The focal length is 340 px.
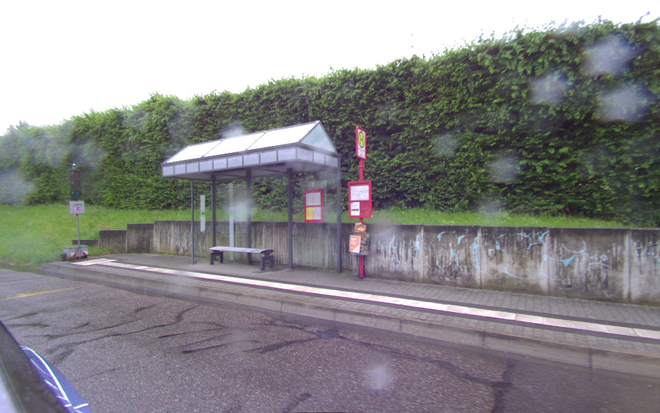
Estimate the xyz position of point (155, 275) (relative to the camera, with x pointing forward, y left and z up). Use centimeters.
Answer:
(1330, 659, -263)

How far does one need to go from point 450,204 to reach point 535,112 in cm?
270

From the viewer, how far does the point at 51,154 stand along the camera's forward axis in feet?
57.1

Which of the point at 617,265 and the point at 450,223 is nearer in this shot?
the point at 617,265

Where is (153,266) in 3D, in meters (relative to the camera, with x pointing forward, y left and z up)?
(9.17, 4.59, -1.58)

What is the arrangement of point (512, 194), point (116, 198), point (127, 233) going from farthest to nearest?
1. point (116, 198)
2. point (127, 233)
3. point (512, 194)

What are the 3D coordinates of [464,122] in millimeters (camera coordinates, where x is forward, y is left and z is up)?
(8029, -3267, 1879)

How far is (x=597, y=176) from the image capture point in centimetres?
701

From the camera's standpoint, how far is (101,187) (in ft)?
52.8

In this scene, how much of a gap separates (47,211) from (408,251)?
18.2m

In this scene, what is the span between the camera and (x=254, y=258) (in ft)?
30.5

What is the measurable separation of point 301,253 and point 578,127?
6.53 metres

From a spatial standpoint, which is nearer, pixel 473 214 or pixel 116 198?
pixel 473 214

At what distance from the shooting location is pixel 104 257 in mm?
11171

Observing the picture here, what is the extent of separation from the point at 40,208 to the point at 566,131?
71.4 feet

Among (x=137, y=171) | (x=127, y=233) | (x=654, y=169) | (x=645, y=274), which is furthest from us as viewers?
(x=137, y=171)

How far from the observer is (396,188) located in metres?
9.12

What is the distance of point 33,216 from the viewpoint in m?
16.4

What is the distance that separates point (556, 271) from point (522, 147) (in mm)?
3519

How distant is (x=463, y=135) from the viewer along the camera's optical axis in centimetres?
795

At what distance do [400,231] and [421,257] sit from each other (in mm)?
609

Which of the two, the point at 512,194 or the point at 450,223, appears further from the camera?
the point at 512,194

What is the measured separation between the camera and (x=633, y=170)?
6.39 m
